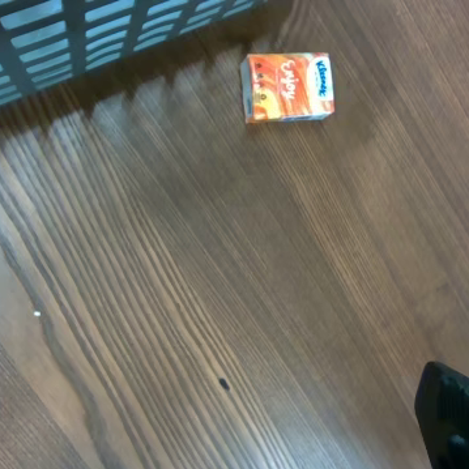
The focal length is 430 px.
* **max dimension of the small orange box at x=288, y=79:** 8 centimeters
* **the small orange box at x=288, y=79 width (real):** 5 centimeters
